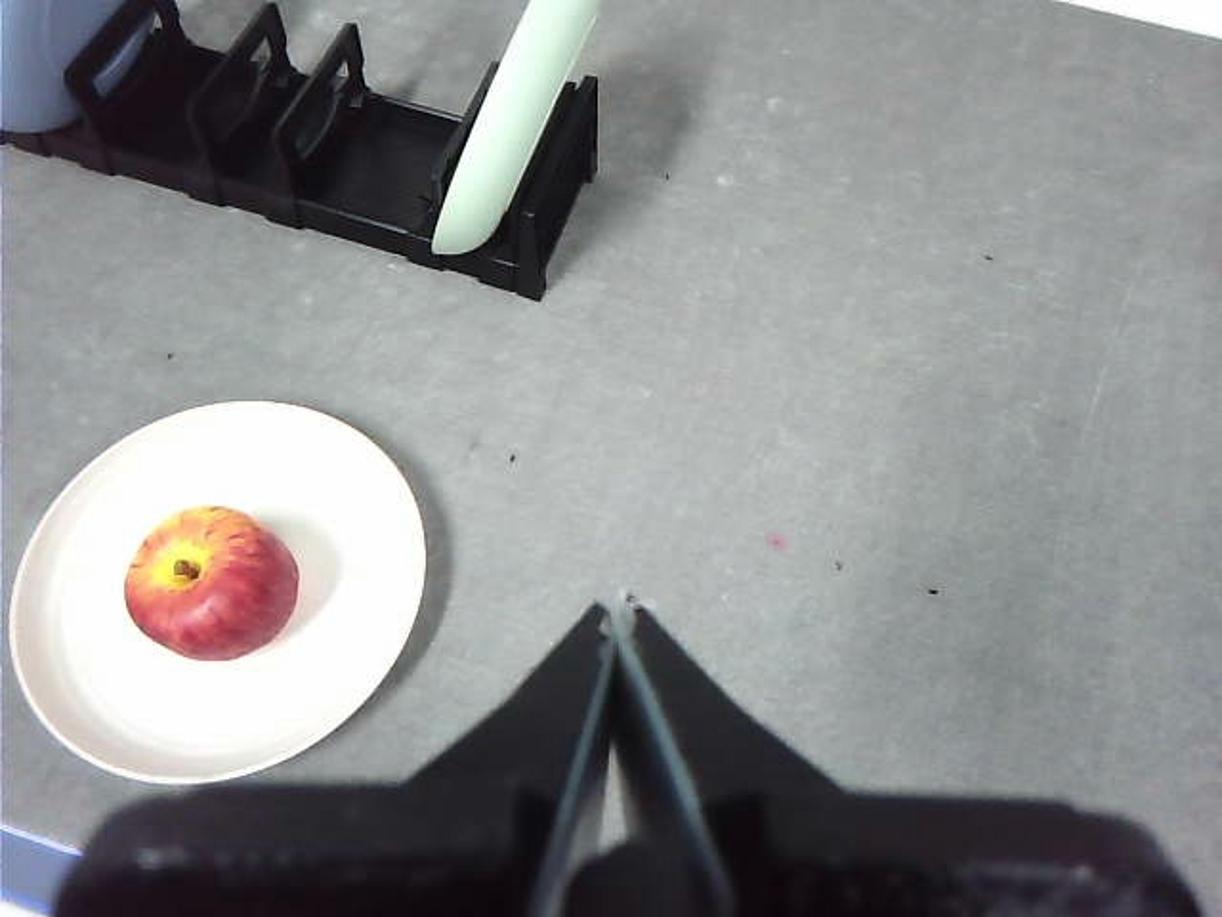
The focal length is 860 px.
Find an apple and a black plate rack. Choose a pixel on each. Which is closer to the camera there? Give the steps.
Apple: at (210, 587), depth ~ 39.4 cm
Black plate rack: at (231, 128), depth ~ 54.9 cm
Comparison: 39.4 < 54.9
Answer: apple
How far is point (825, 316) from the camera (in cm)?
55.5
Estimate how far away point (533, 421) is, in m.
0.513
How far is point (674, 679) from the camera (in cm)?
10.2
